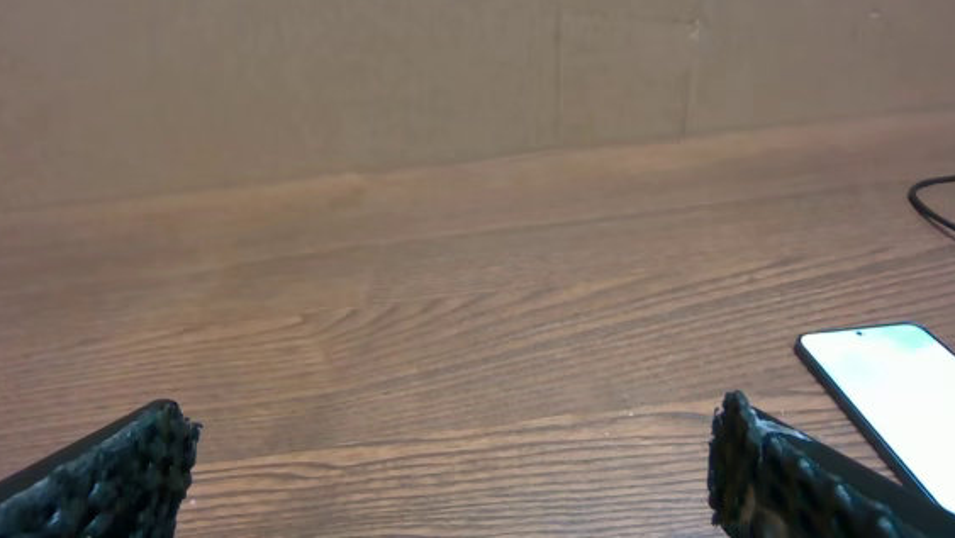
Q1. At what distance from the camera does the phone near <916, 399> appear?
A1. around 0.292 m

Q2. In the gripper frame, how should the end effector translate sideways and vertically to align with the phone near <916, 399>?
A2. right 0.247 m, then down 0.136 m

